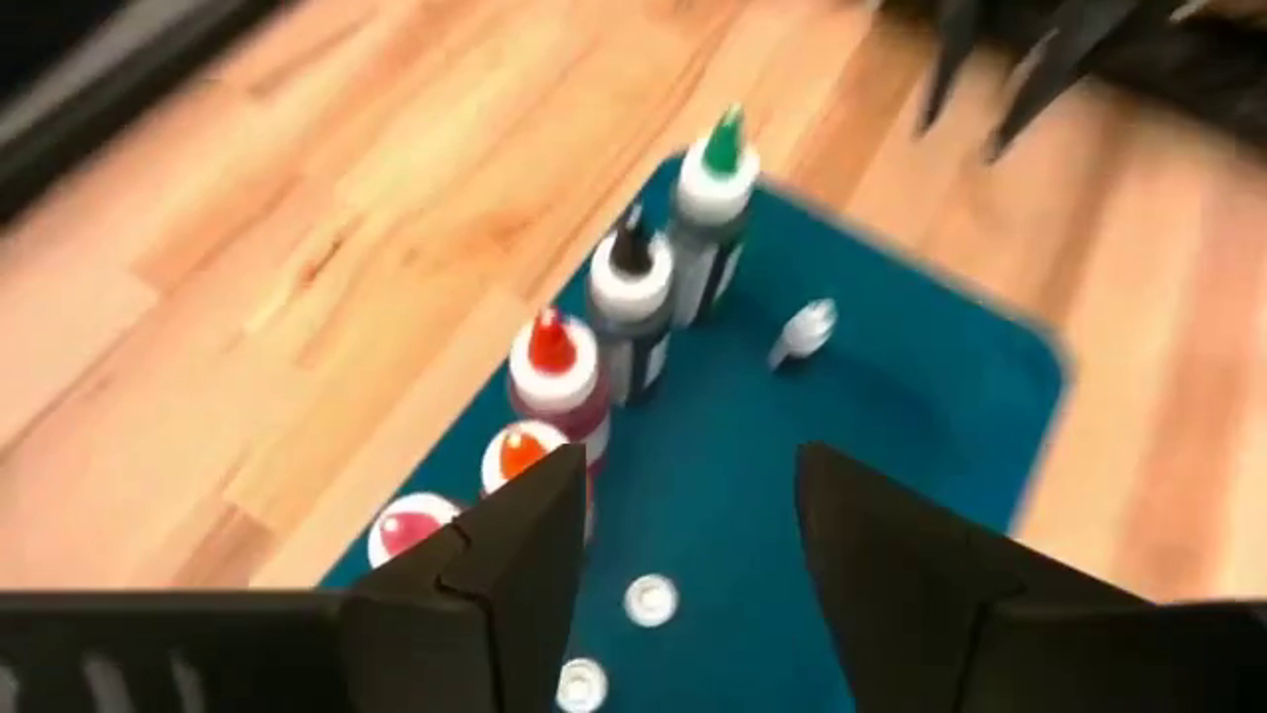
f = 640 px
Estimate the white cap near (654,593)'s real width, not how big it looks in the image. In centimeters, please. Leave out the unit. 2.1
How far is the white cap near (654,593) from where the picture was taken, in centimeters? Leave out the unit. 26.4
